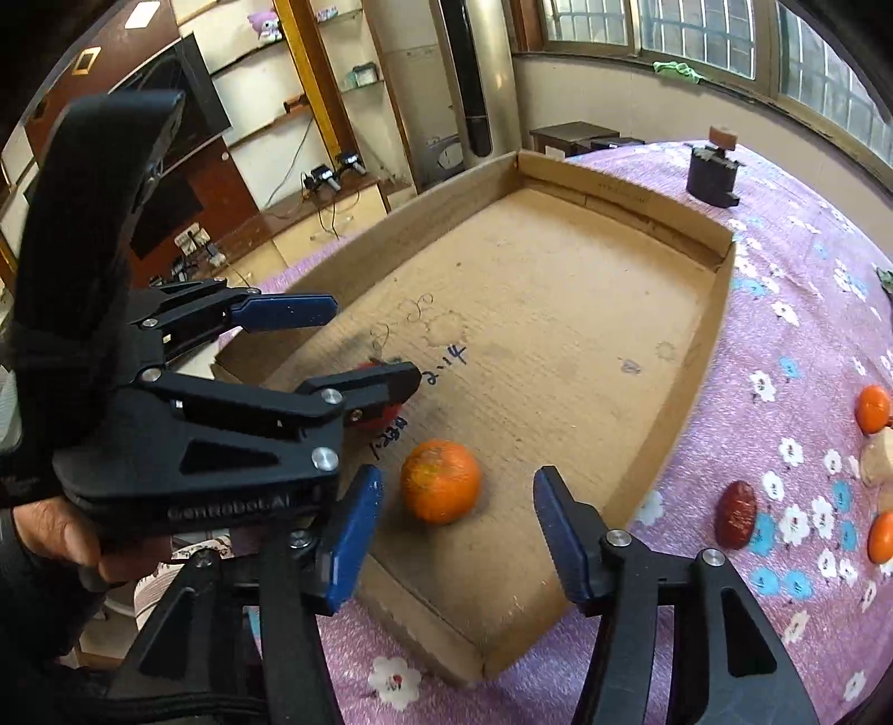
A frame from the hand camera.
Q1. I'd like to know the width of the orange.
A1. Somewhere near 1.2 in.

Q2. What depth would a depth sensor at the camera report for the tray?
A2. Estimated at 9.0 in.

Q3. What's the distance from my viewpoint to the orange?
A3. I'd estimate 4.8 in.

